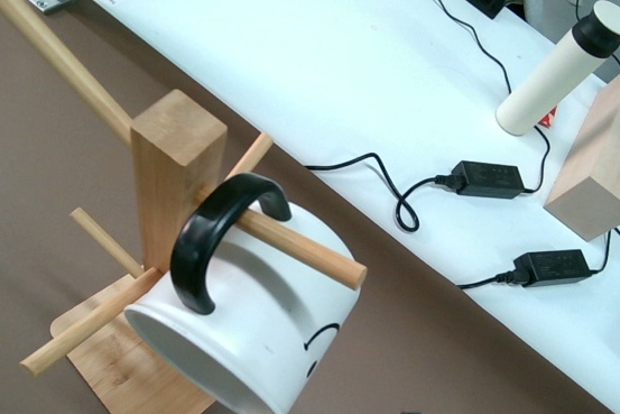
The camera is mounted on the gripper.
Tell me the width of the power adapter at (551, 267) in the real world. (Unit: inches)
1.9
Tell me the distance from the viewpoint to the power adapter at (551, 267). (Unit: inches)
24.1
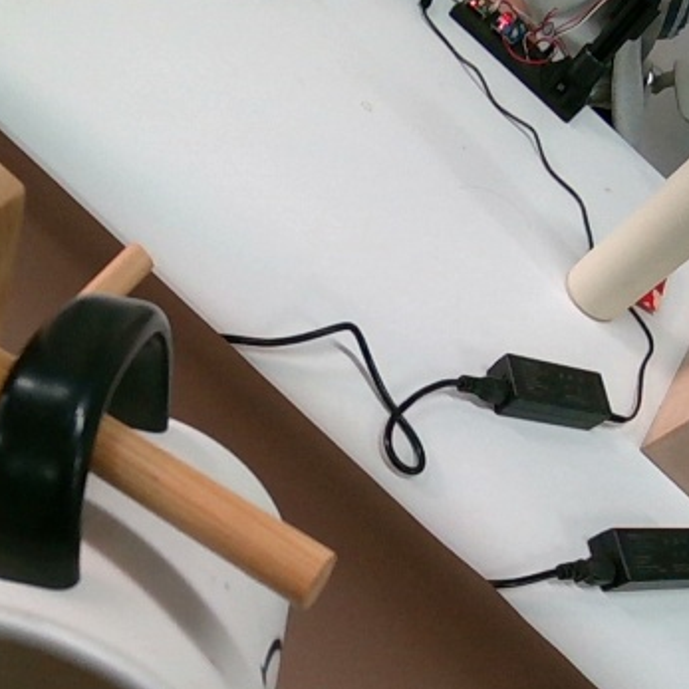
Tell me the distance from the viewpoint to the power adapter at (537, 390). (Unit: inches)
24.9
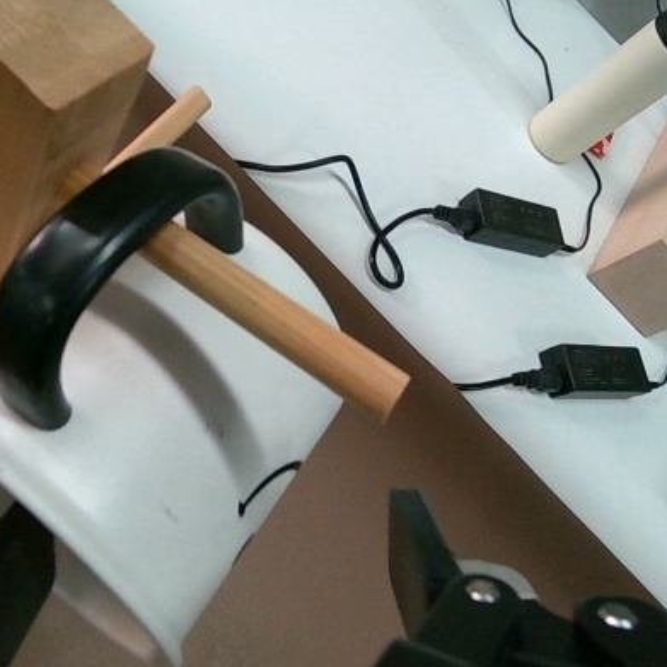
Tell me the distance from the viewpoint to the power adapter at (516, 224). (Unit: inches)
25.0
